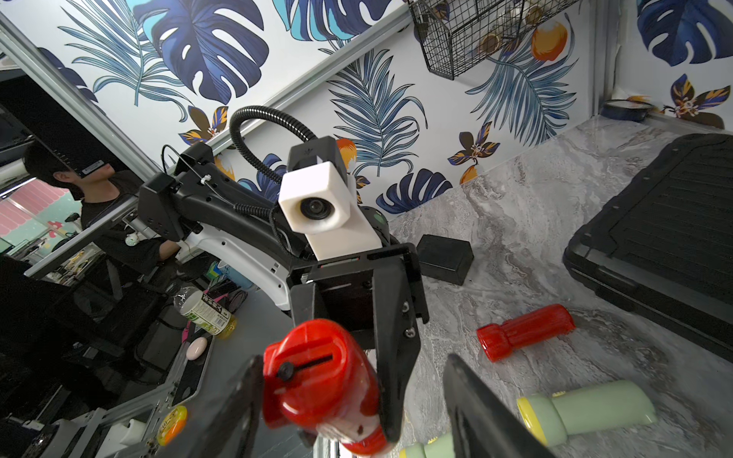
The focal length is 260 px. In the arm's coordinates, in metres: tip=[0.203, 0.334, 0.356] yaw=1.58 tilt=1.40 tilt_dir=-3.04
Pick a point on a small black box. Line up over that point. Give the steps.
Small black box: pixel (444, 255)
Where the gripper would land: (356, 370)
Offset right in the picture ≈ 0.043 m
Offset up in the picture ≈ 0.325 m
Picture right, in the arm's axes = (cos(yaw), sin(yaw)) = (cos(1.58), sin(1.58)) = (-0.009, 1.000)
Picture up, in the arm's axes = (-sin(yaw), cos(yaw)) = (-1.000, -0.009)
Move = offset right × picture right + offset up × picture up = 0.043 × (-0.009, 1.000) + 0.325 × (-1.000, -0.009) = (-0.325, 0.040) m
Target = tip + move = (0.203, 0.334) + (-0.325, 0.040) = (-0.122, 0.374) m
Length of the move = √((-0.325)² + 0.040²) = 0.327 m
Already lined up (within 0.02 m)? 0.327 ≥ 0.02, so no
